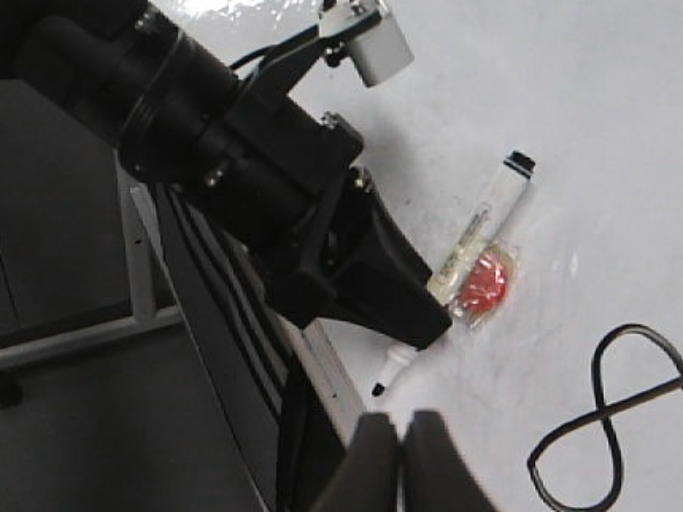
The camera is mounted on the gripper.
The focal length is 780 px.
How far is the stand leg located at (53, 353) from me, looking through this camera? Measure in centimeters. Digits only.
138.0
How far is pixel (356, 412) from me, looking through this camera? Measure in centimeters. Digits only.
39.7
How far is pixel (331, 150) from me, looking through this camera? Measure in centimeters. Digits only.
31.4
How far is pixel (631, 194) from me, looking through this camera? Measure in centimeters. Digits only.
33.5
How far is pixel (97, 226) from me, looking through this camera? Measure in centimeters. Digits only.
128.2
